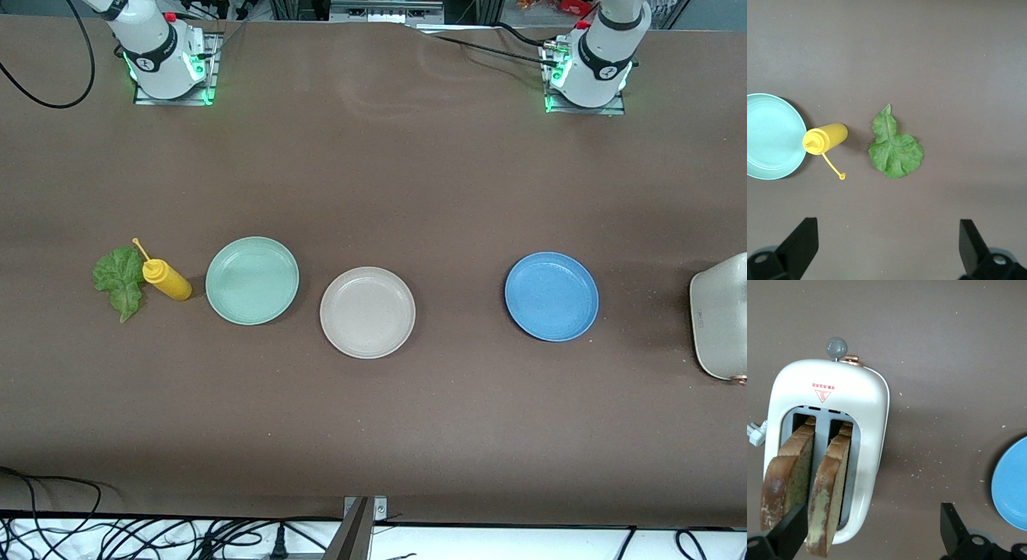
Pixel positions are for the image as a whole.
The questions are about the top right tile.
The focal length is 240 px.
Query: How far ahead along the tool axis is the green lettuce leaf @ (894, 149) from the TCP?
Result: 39.5cm
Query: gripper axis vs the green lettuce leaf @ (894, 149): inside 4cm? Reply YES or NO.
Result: YES
